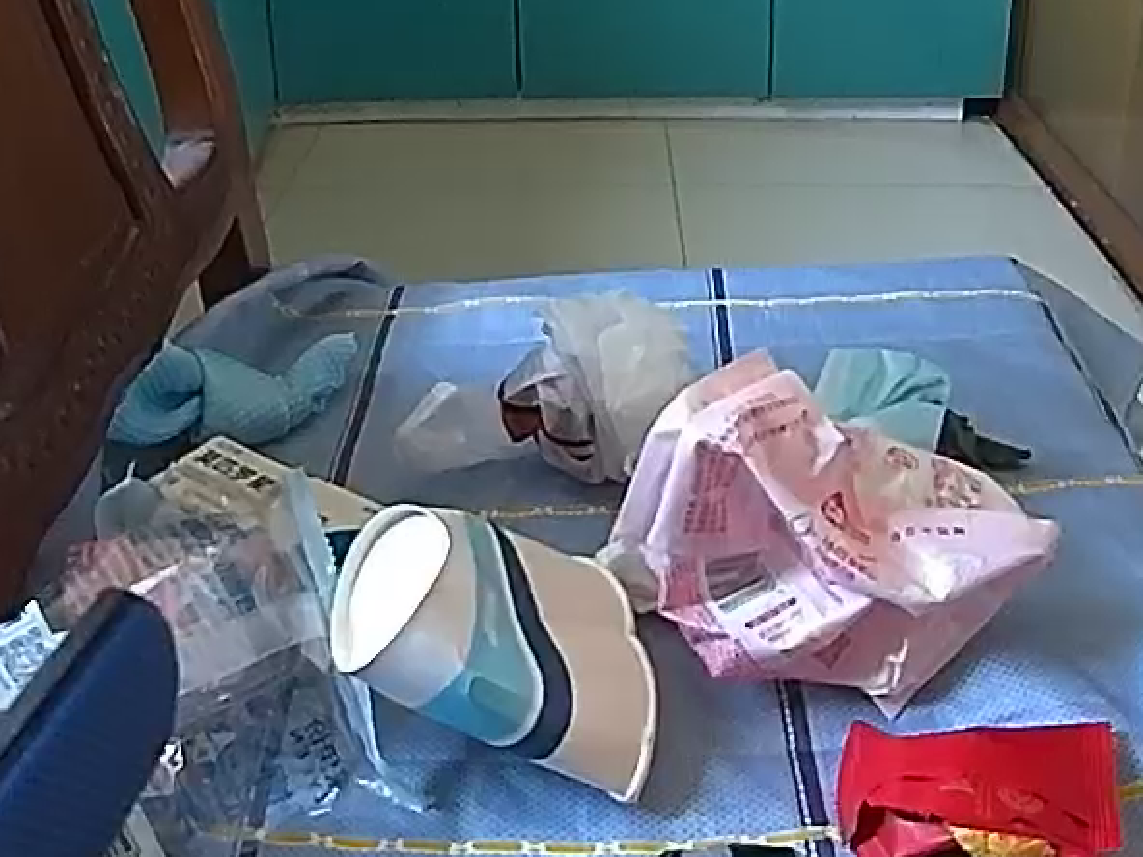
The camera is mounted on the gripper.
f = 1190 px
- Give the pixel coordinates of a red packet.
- [979, 788]
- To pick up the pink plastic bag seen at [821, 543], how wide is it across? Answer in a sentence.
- I'd put it at 85 mm.
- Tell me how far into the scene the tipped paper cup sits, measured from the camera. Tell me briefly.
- Close to 308 mm.
